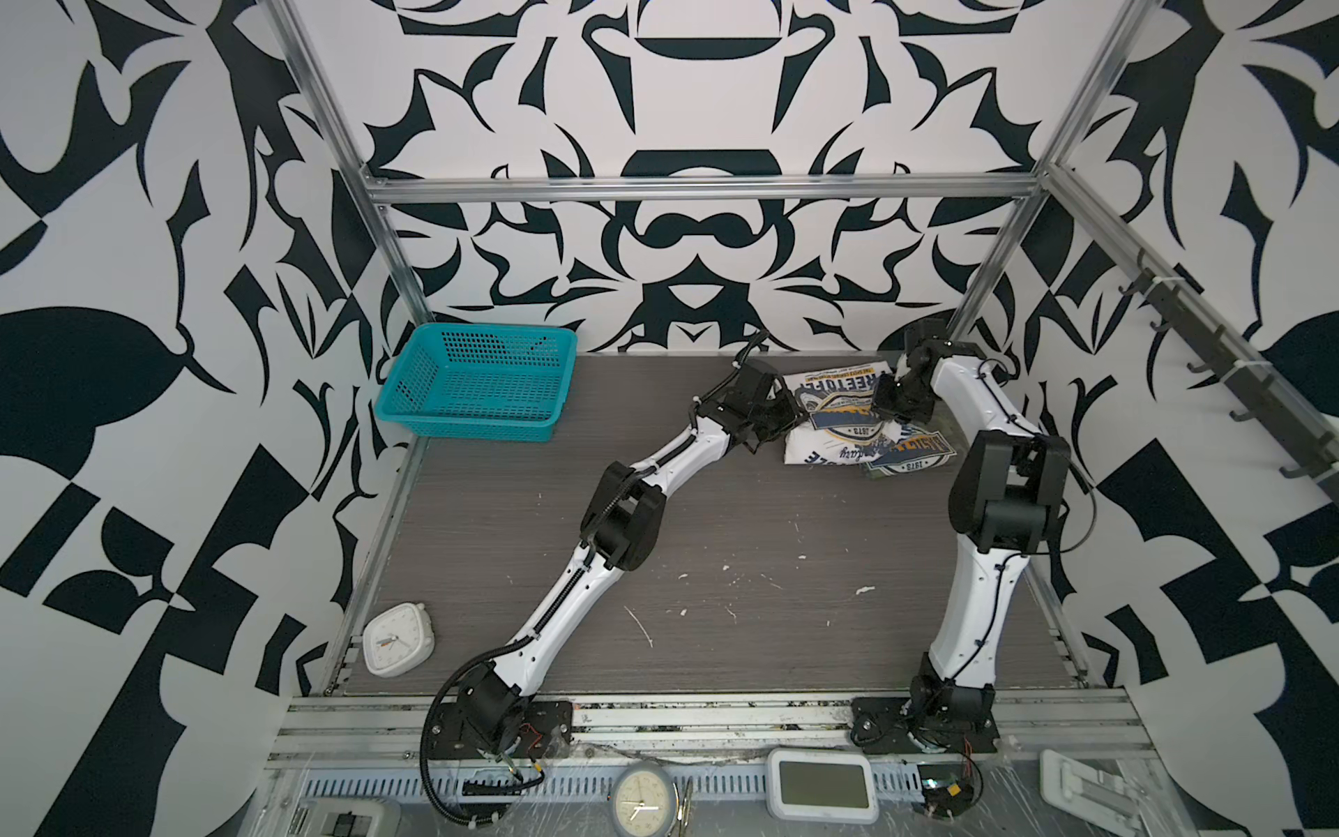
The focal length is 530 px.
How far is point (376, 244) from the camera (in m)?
1.02
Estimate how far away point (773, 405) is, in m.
0.95
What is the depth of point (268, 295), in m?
0.74
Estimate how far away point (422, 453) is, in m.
1.11
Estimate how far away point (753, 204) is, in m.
1.00
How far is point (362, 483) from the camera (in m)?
0.96
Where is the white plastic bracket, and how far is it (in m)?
(1058, 774), 0.703 m
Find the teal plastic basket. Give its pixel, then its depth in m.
(484, 381), 1.184 m
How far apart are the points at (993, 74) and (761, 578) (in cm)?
89.0
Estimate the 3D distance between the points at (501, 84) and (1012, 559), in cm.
97.2
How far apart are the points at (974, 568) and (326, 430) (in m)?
0.97
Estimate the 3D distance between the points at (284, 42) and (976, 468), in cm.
109.3
